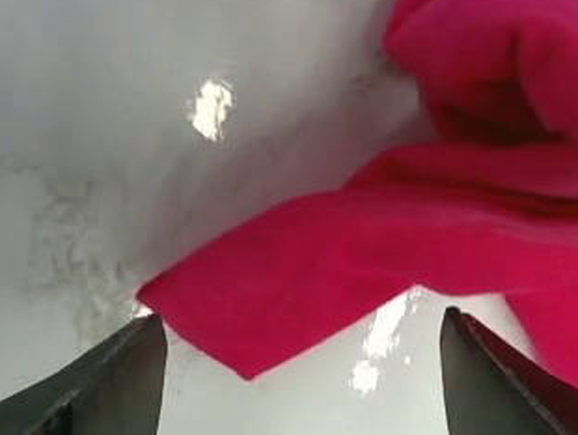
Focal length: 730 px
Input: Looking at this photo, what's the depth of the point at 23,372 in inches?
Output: 6.6 inches.
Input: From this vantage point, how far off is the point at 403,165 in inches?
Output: 6.8 inches.
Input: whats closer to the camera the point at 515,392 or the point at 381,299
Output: The point at 515,392.
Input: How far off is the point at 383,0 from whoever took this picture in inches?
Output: 6.9 inches.
